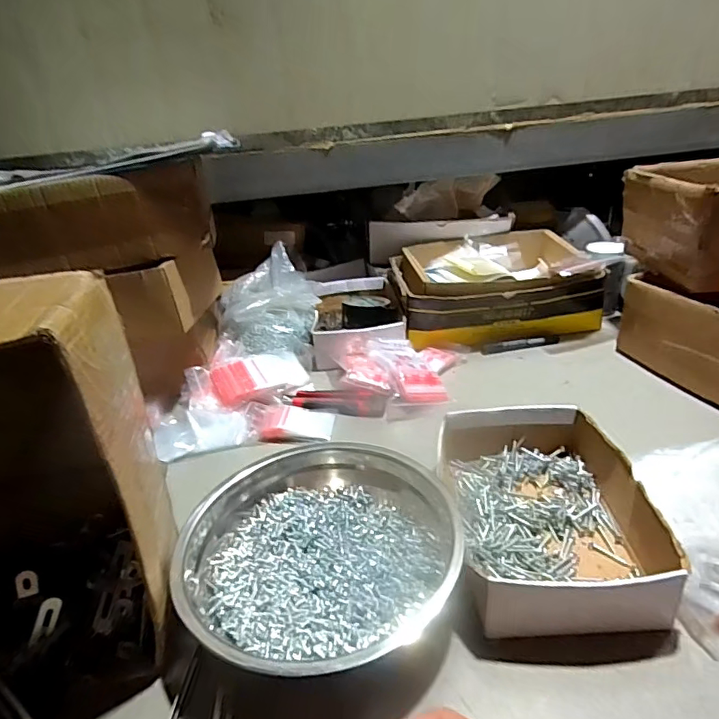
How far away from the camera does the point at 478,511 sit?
0.523 meters

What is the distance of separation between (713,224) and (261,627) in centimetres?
67.3

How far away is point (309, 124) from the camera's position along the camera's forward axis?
86.4 cm

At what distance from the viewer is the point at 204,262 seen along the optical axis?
761 mm

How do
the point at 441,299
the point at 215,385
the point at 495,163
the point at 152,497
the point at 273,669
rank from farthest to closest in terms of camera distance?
the point at 495,163 → the point at 441,299 → the point at 215,385 → the point at 152,497 → the point at 273,669

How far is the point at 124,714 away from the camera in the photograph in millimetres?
394

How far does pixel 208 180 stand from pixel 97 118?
0.627 ft

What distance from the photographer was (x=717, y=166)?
31.02 inches

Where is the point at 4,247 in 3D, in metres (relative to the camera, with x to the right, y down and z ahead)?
(-0.440, -0.139, 0.638)

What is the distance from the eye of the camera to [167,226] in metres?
0.694

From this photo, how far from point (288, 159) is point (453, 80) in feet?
0.991

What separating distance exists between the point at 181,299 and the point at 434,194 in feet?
1.704

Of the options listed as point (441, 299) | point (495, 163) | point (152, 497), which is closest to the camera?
point (152, 497)

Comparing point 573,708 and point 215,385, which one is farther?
point 215,385

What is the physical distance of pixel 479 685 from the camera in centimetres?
39.7

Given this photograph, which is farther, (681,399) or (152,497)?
(681,399)

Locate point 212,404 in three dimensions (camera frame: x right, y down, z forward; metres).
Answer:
(-0.211, 0.064, 0.737)

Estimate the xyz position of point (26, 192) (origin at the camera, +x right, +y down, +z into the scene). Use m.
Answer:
(-0.395, -0.199, 0.611)

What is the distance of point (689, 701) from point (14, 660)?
51.2 cm

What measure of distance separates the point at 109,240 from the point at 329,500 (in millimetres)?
446

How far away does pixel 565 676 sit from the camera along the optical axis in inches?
15.70

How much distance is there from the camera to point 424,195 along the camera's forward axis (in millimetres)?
967

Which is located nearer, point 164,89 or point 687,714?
point 687,714
